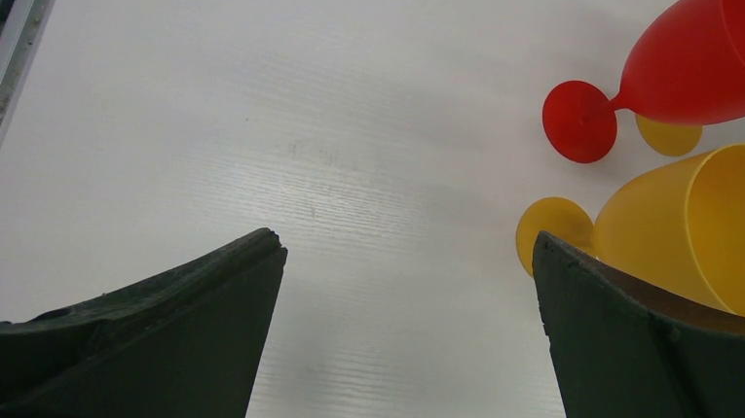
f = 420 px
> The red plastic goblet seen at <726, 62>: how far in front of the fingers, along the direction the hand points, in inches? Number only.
3.9
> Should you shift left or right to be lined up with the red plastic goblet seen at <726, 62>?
right
